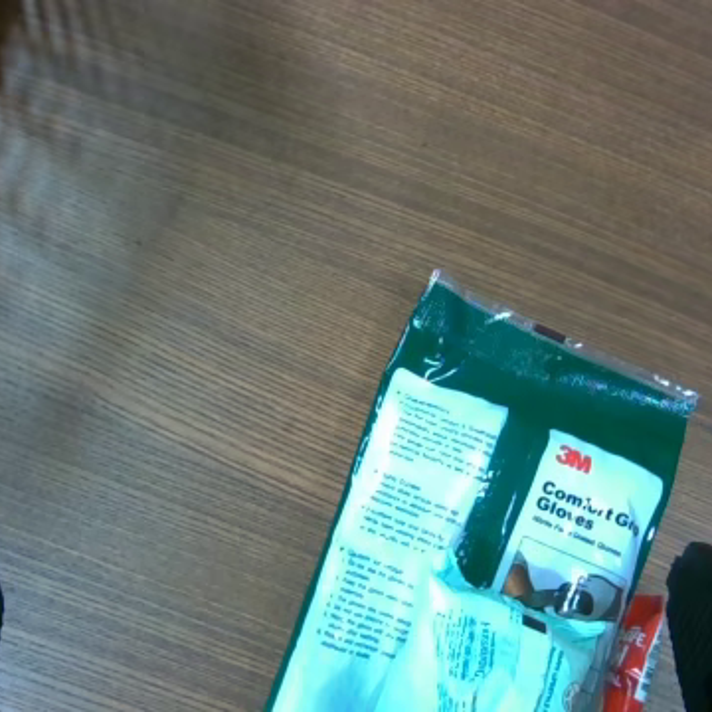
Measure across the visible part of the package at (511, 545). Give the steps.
Real span ≈ 12.7 cm
Endpoints: (346, 488), (631, 588)
Span in the image = sqrt((631 - 346)^2 + (588 - 488)^2) = 302 px
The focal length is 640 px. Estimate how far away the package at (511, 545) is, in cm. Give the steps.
Depth = focal length * real span / span in the image = 640 * 12.7 / 302 = 26.9 cm
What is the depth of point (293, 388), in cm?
28.2
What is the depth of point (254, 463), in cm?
27.5
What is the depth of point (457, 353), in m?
0.278
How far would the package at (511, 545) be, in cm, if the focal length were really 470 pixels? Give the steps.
Depth = focal length * real span / span in the image = 470 * 12.7 / 302 = 19.8 cm
